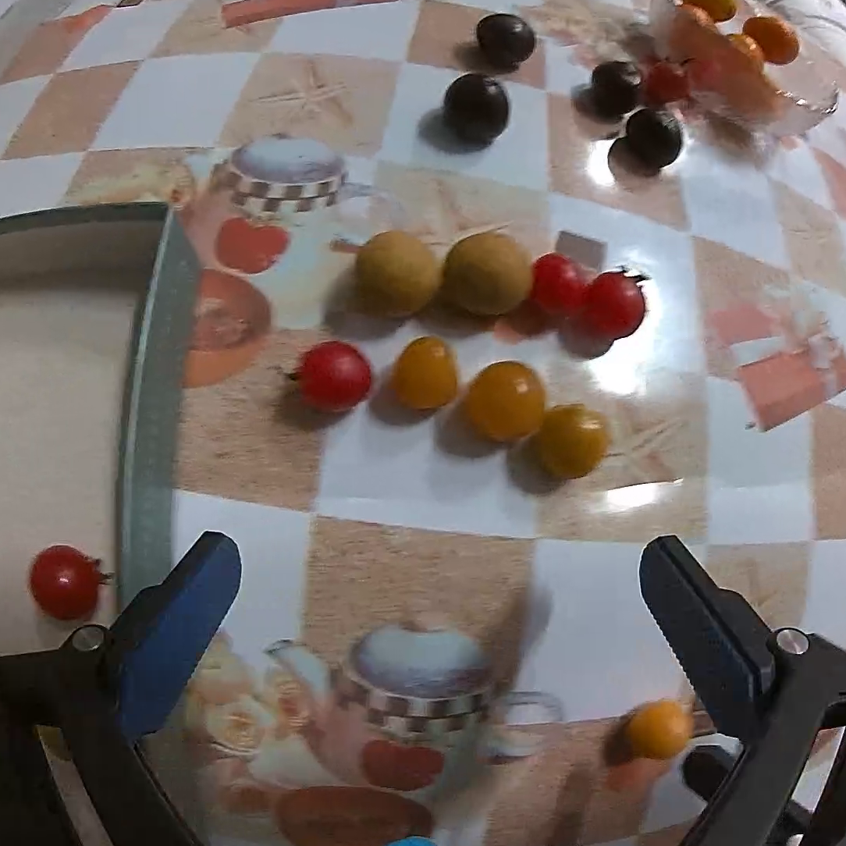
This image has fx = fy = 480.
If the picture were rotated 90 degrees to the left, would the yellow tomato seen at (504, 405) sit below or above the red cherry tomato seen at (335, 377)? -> Above.
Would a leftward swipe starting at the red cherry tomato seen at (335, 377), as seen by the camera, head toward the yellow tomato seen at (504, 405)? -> No.
